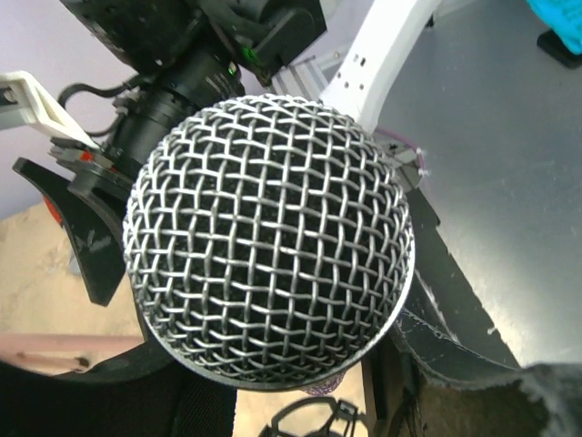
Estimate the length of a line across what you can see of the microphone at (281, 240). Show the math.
Physical size ≈ 5.7 cm
Opposite edges: (127, 268), (409, 217)
Size in pixels = √((409 − 127)² + (268 − 217)²) = 287 px
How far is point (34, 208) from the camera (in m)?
0.695
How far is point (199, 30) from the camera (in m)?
0.261
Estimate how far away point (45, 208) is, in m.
0.689
